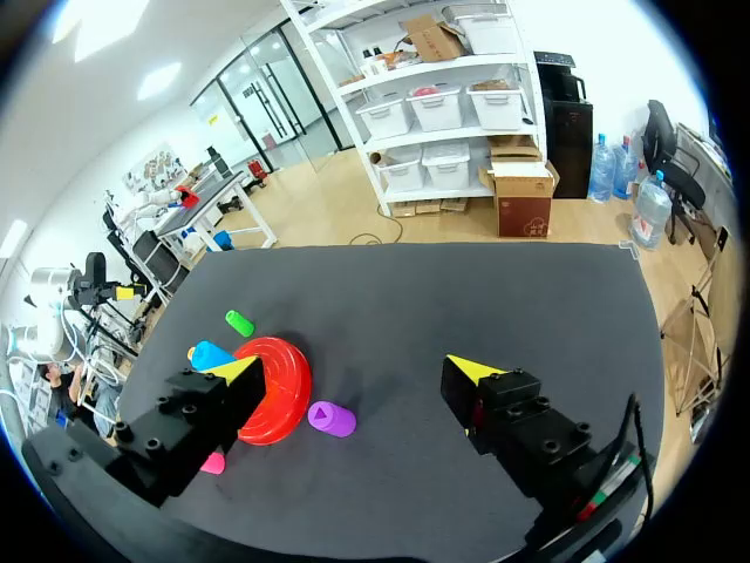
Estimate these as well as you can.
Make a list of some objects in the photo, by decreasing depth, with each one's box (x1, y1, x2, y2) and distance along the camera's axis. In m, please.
1. cardboard box: [416, 199, 441, 215]; 1.622 m
2. white plastic bin: [377, 145, 424, 192]; 1.508 m
3. white metal shelf: [384, 165, 493, 203]; 1.387 m
4. white plastic bin: [422, 142, 470, 190]; 1.323 m
5. white plastic bin: [356, 94, 414, 138]; 1.235 m
6. cardboard box: [489, 135, 541, 162]; 1.101 m
7. white metal shelf: [364, 111, 537, 152]; 1.079 m
8. white plastic bin: [407, 83, 462, 131]; 1.072 m
9. cardboard box: [495, 163, 559, 238]; 1.042 m
10. white plastic bin: [468, 88, 523, 130]; 0.879 m
11. red plate: [234, 337, 312, 446]; 0.305 m
12. purple cup: [308, 401, 356, 437]; 0.222 m

